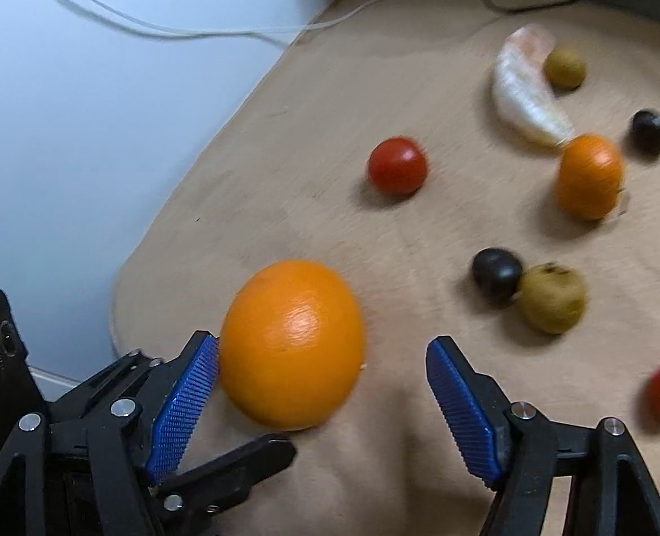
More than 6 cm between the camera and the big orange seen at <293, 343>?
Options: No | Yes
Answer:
Yes
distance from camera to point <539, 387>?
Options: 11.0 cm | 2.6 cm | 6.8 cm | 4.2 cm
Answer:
11.0 cm
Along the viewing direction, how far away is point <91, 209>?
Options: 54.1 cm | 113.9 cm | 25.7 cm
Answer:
25.7 cm
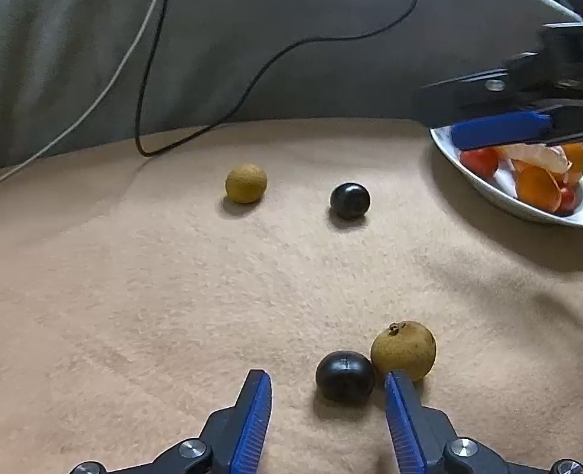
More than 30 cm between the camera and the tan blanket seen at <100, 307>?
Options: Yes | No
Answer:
No
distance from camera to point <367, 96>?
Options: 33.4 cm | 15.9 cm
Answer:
33.4 cm
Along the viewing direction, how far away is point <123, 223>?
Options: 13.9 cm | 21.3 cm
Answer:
21.3 cm
